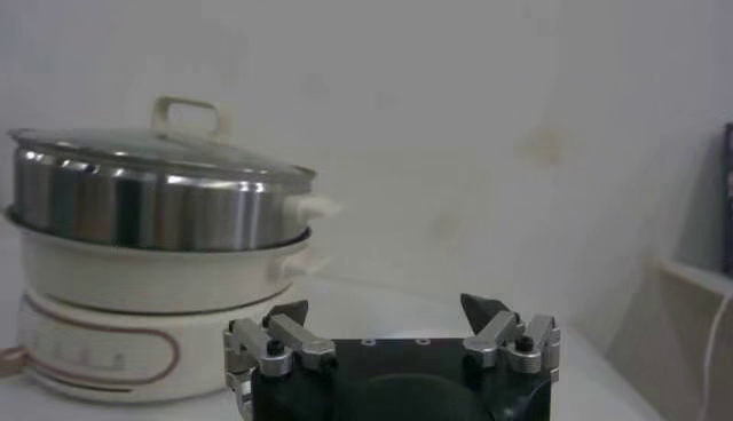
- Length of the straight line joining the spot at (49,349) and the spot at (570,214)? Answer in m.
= 0.760
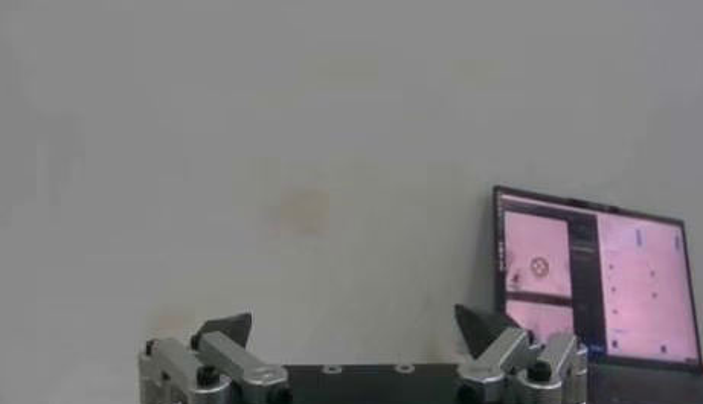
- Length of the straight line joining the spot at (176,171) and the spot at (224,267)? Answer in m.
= 0.147
